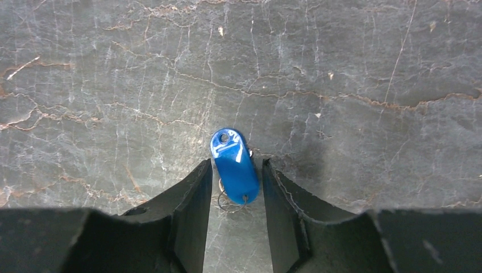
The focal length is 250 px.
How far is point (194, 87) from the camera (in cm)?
15.9
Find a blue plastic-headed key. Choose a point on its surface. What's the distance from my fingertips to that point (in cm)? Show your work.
Where the fingertips would meet: pixel (237, 165), depth: about 15.0 cm
Blue plastic-headed key: pixel (229, 151), depth: about 14.9 cm
Ahead = object depth - fingertip depth = 14.9 - 15.0 = -0.1 cm
Right of the fingertips: about -0.4 cm
Down from the fingertips: about -0.8 cm
Straight-line distance = sqrt(ahead^2 + right^2 + down^2) = sqrt((-0.1)^2 + (-0.4)^2 + (-0.8)^2) = 0.9 cm
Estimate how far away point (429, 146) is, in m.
0.136
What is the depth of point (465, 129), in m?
0.132
